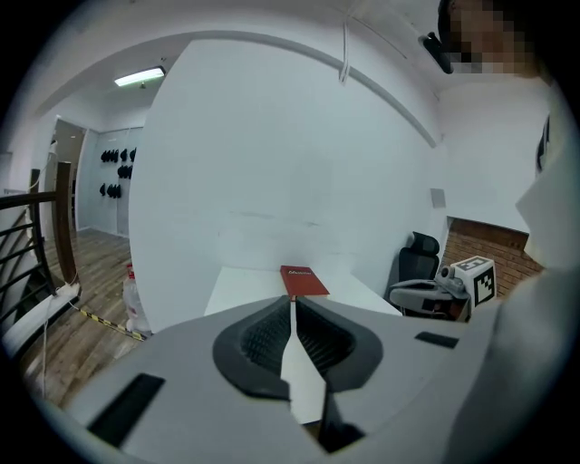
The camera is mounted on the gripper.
Is the red book nearer than 25 cm to the camera or not? Answer yes or no. Not visible? Then just say 'can't see it'. -> No.
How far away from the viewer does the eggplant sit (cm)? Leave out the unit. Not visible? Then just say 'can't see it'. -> can't see it
